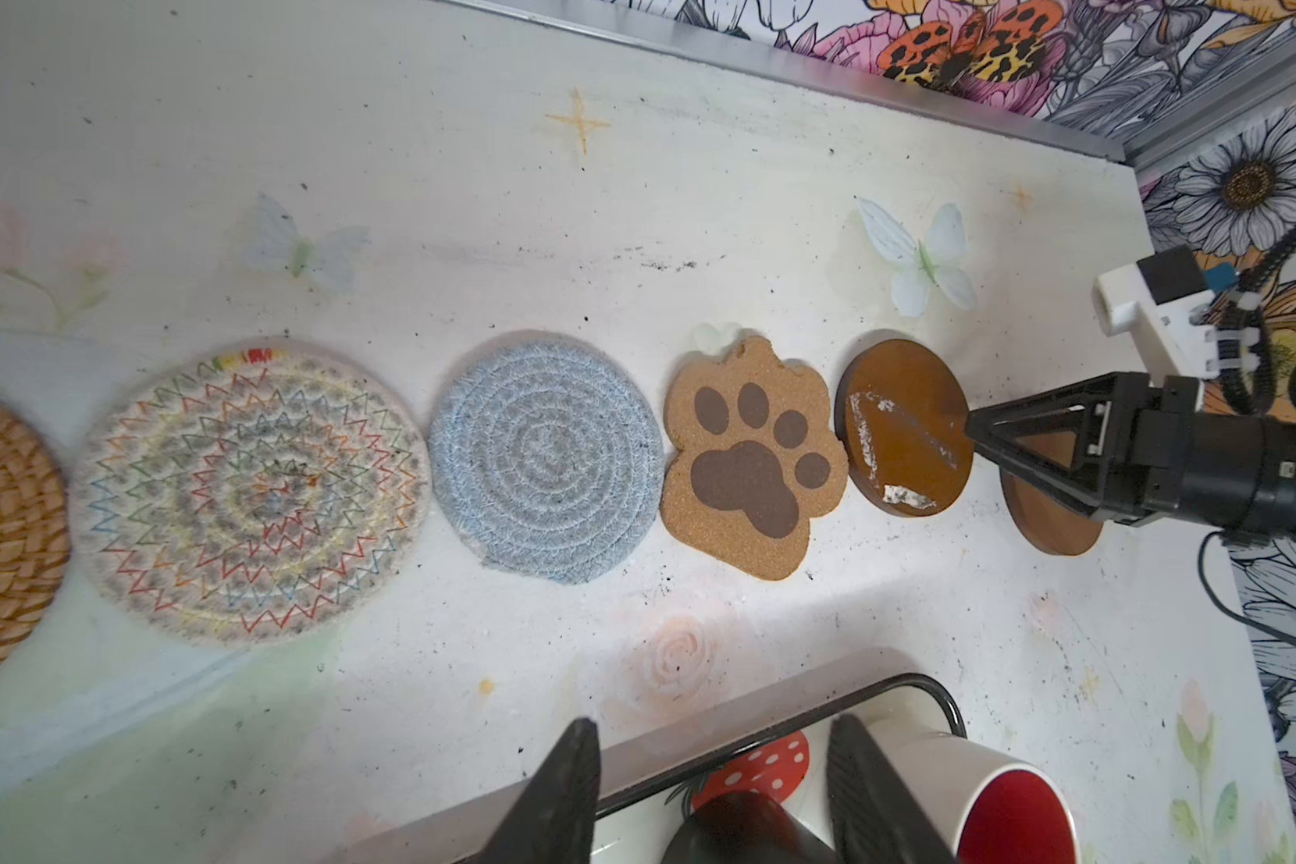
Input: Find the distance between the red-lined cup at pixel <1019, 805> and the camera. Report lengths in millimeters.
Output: 250mm.
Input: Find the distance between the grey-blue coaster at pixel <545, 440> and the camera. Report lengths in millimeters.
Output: 244mm.
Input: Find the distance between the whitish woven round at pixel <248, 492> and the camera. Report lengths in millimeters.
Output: 196mm.
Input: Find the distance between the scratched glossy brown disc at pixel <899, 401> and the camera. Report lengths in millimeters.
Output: 336mm.
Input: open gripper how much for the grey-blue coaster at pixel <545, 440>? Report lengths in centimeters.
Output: 10.2cm.
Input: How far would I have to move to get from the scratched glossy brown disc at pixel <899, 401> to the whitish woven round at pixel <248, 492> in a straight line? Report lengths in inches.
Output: 12.9in.
